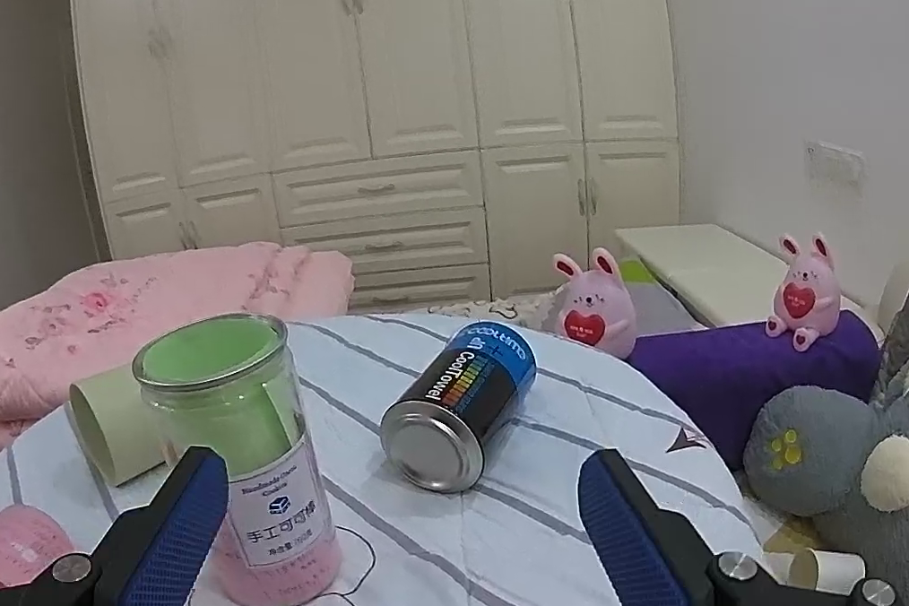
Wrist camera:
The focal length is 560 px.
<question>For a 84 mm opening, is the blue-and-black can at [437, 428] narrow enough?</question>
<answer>yep</answer>
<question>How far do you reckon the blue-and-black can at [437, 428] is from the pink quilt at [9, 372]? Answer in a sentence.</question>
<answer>I'd say 989 mm.</answer>
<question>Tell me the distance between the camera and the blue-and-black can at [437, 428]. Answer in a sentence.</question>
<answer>Its depth is about 294 mm.</answer>
